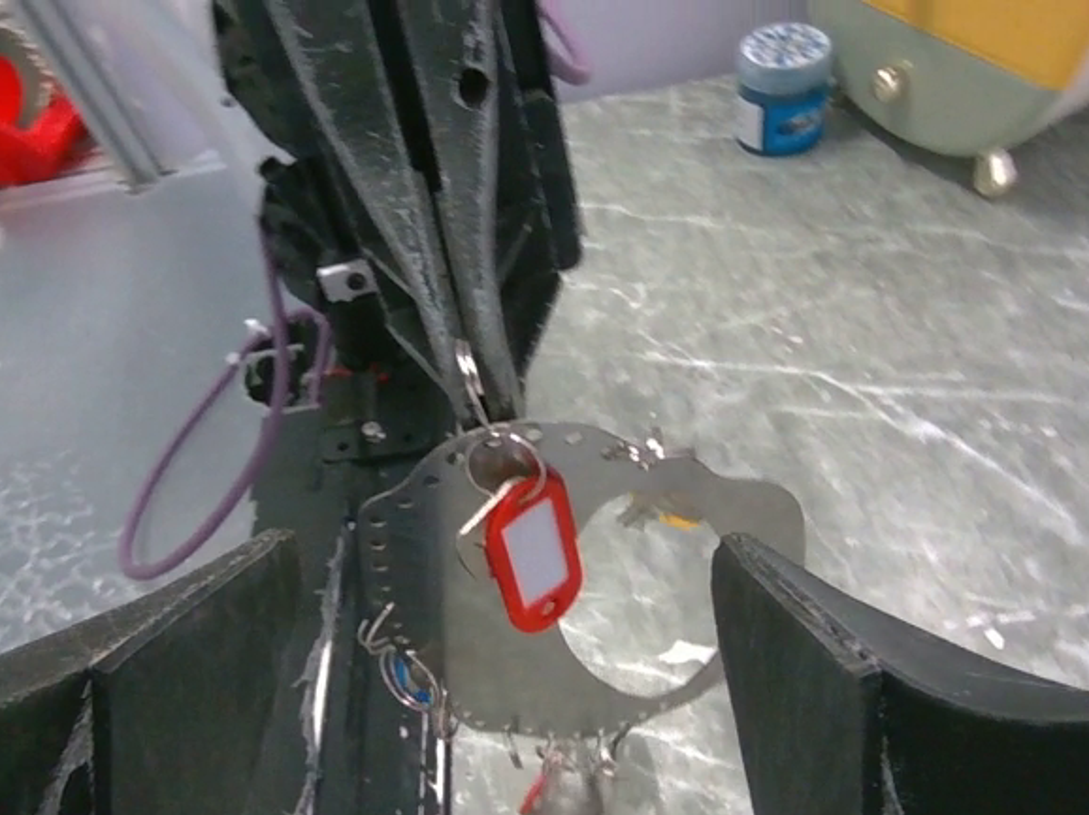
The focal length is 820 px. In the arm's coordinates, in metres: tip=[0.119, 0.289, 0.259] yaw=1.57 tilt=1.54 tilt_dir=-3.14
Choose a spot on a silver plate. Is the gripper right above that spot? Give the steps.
Silver plate: at (520, 686)
Going straight down, the gripper lands at: (553, 673)
Offset right in the image ~ -0.009 m
Offset up in the image ~ -0.001 m
Image right, in the arm's axes = (cos(yaw), sin(yaw)) = (cos(1.57), sin(1.57)) = (0.001, 1.000)
Image up, in the arm's axes = (-sin(yaw), cos(yaw)) = (-1.000, 0.001)
Move = offset right * image right + offset up * image up = -0.009 * (0.001, 1.000) + (-0.001) * (-1.000, 0.001) = (0.001, -0.009) m
New position = tip + move = (0.119, 0.289) + (0.001, -0.009) = (0.120, 0.280) m
Length of the move = sqrt(0.001**2 + (-0.009)**2) = 0.009 m
Lined up (within 0.02 m)? 0.009 < 0.02, so yes
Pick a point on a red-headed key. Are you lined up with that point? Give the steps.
Red-headed key: at (532, 537)
Going straight down, the gripper lands at: (553, 673)
Offset right in the image ~ 0.000 m
Offset up in the image ~ 0.017 m
Image right, in the arm's axes = (cos(yaw), sin(yaw)) = (cos(1.57), sin(1.57)) = (0.001, 1.000)
Image up, in the arm's axes = (-sin(yaw), cos(yaw)) = (-1.000, 0.001)
Move = offset right * image right + offset up * image up = 0.000 * (0.001, 1.000) + 0.017 * (-1.000, 0.001) = (-0.017, 0.000) m
New position = tip + move = (0.119, 0.289) + (-0.017, 0.000) = (0.102, 0.289) m
Length of the move = sqrt((-0.017)**2 + 0.000**2) = 0.017 m
Lined up (within 0.02 m)? 0.017 < 0.02, so yes
